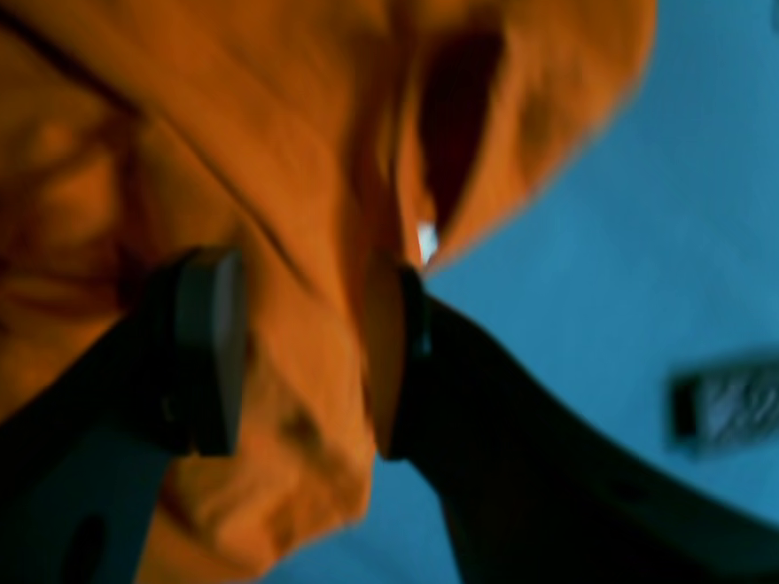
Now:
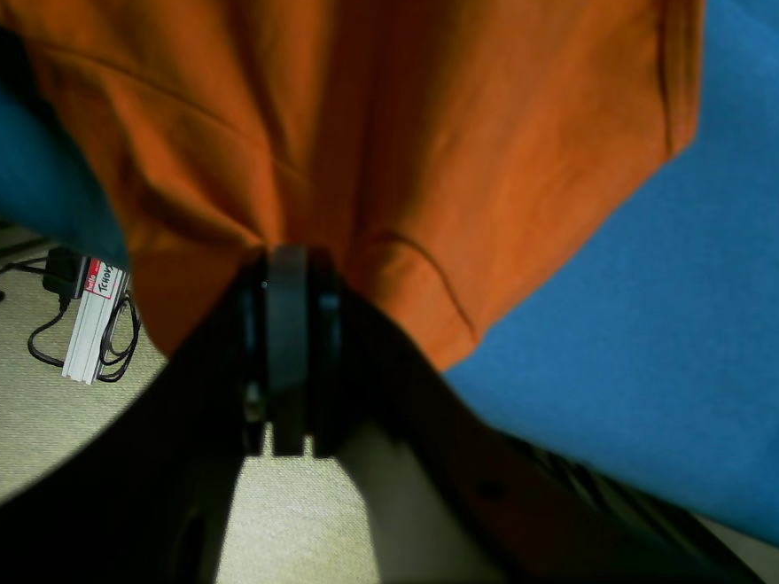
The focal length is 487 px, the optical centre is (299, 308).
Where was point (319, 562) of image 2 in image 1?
out of view
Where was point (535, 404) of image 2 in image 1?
out of view
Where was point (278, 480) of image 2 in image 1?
out of view
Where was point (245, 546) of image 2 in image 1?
out of view
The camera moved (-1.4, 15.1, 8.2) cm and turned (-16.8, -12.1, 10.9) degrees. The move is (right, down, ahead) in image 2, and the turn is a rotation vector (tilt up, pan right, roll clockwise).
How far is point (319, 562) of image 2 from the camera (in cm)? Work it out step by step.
Match in image 1: out of view, so can't triangulate
Estimated depth ≈ 114.6 cm
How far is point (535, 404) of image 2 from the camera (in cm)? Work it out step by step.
Match in image 1: out of view, so can't triangulate
Estimated depth ≈ 19.3 cm
